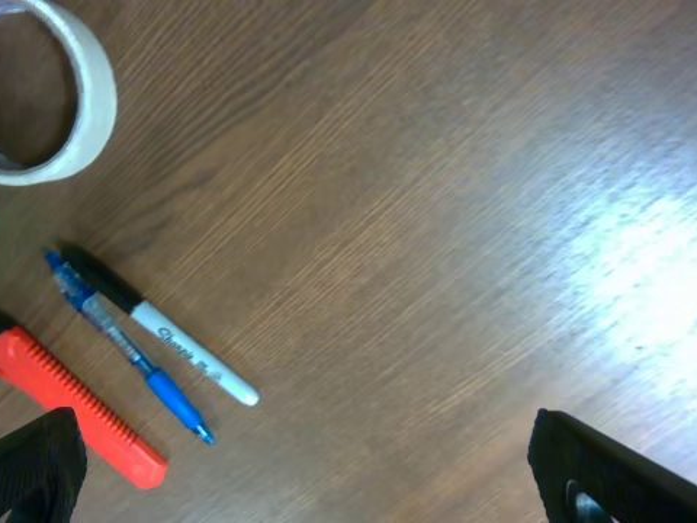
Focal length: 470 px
- Out of the surface at (196, 228) and the surface at (323, 485), which one is the farther away?
- the surface at (323, 485)
- From this vantage point, how far off is the surface at (386, 317)?
- 26.5 cm
- Estimate the distance between the camera and the surface at (353, 488).
- 29.4 cm
- Along the viewing direction, how far away is the surface at (686, 198)?
- 25.2 cm
- What's the depth to the surface at (632, 368)?
- 27.5 cm
- From the camera, how far is the surface at (95, 438)?
- 27.1 cm
- How far apart are the surface at (95, 438) and the surface at (686, 198) in real space, point to point?
- 35.3 cm
